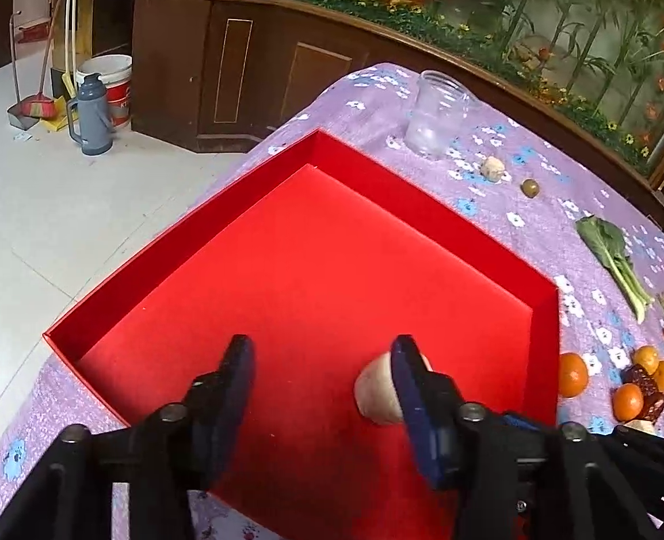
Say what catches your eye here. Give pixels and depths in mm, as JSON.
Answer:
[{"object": "pale round chunk", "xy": [377, 396], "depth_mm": 153}, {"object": "red tray", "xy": [187, 232], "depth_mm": 171}]

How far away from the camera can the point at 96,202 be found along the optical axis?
114.1 cm

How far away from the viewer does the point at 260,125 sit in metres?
1.478

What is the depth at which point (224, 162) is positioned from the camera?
1.481 metres

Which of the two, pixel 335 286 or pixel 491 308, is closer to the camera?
pixel 335 286

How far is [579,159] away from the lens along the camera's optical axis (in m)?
1.131

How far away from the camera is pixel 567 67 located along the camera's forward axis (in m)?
0.990

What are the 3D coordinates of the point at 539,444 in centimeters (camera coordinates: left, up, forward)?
(-5.0, -4.3, 6.7)

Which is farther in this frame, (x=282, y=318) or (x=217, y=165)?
(x=217, y=165)

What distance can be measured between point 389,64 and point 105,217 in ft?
3.653

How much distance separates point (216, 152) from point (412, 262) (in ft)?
4.905

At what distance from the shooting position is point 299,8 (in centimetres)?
105.0

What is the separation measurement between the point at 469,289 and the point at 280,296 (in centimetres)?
14.4

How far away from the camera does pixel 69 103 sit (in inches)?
44.86

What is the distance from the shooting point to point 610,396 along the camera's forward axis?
226mm

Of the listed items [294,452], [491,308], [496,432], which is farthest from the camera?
[491,308]

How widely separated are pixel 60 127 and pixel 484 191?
1975 mm

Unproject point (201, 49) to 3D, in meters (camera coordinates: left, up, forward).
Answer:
(0.508, 0.854, 1.117)
